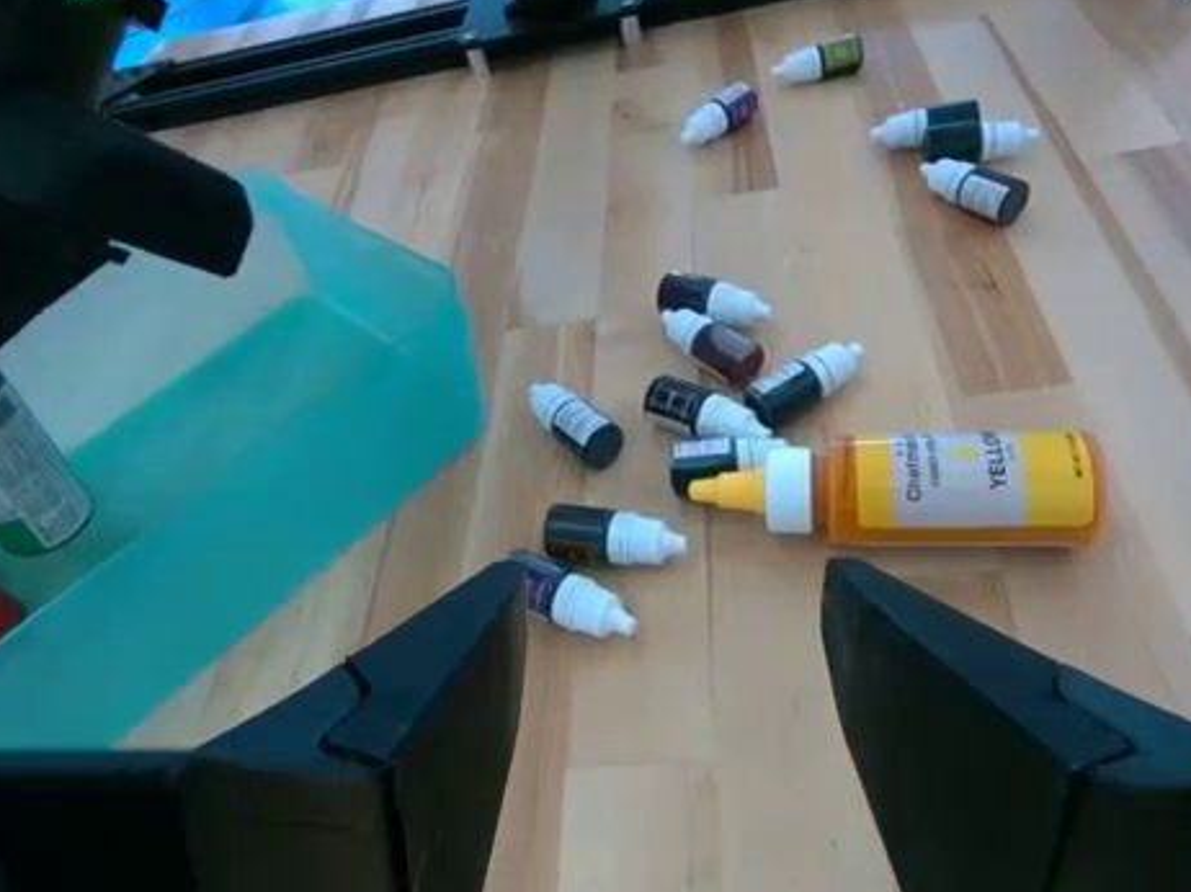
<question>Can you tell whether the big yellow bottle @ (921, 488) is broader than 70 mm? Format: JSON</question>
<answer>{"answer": false}</answer>
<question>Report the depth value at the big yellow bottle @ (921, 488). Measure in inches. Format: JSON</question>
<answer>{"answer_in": 9.6}</answer>
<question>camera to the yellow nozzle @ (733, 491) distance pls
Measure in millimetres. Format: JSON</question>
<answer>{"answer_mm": 273}</answer>
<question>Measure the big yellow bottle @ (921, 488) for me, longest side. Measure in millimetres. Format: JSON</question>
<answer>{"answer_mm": 121}</answer>
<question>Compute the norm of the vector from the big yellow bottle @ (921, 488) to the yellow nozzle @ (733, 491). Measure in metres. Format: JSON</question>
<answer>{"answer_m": 0.058}</answer>
